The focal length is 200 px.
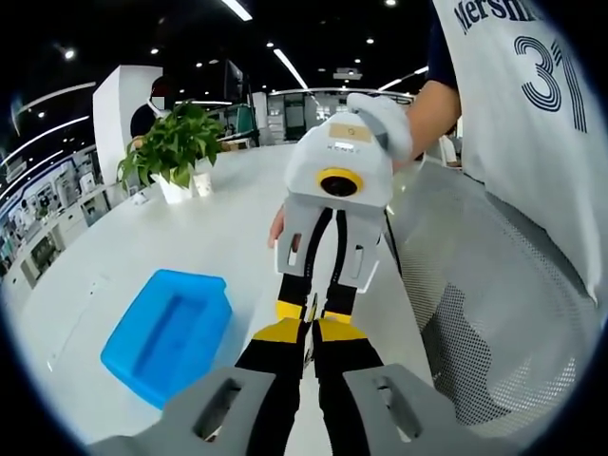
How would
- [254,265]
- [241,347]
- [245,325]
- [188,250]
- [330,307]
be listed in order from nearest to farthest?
[330,307] → [241,347] → [245,325] → [254,265] → [188,250]

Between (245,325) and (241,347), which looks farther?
(245,325)

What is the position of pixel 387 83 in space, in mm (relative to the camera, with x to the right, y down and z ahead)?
(2254, -4081, 4156)

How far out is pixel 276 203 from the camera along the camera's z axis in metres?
0.518

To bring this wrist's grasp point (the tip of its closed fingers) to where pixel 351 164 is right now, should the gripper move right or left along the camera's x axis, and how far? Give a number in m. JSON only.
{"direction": "right", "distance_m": 0.024}

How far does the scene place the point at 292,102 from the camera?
4.733 metres

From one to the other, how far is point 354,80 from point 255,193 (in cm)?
562.5

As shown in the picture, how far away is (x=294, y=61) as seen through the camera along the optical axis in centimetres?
336.4

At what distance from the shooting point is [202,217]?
0.478 metres

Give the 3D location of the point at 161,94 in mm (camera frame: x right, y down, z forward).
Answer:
(-1030, -961, 895)

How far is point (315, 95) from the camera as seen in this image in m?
4.626

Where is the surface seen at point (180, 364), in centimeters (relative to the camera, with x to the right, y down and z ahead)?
(-10.7, 11.4, 11.4)

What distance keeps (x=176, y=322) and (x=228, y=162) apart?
1.120 m

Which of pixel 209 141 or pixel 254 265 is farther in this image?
pixel 209 141

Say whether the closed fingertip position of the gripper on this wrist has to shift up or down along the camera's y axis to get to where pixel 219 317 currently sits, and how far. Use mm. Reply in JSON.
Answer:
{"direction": "down", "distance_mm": 43}

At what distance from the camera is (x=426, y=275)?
0.251m

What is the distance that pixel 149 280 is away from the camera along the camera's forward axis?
0.203 metres

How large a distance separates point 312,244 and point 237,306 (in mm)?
155

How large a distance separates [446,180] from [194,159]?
2.144 ft

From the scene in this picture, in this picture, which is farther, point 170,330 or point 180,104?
point 180,104

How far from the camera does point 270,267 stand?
0.306 meters

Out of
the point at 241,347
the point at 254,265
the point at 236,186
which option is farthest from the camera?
the point at 236,186

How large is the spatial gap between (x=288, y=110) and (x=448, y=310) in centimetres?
580.2

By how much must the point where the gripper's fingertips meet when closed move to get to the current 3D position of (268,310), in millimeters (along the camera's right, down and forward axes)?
(-51, 43, 119)

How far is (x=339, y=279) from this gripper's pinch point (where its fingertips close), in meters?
0.046

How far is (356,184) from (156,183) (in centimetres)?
129.6

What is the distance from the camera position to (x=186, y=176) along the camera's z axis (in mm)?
506
